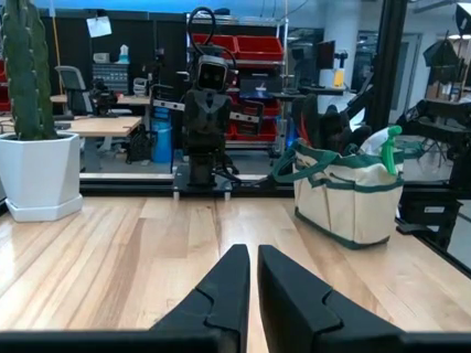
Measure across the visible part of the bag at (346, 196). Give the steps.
True span ≈ 17.0 cm
Edges: (294, 190), (397, 203)
Span in the image = sqrt((397 - 294)^2 + (203 - 190)^2) = 104 px
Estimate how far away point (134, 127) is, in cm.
217.0
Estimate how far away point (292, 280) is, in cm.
7.9
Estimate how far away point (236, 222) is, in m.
0.64
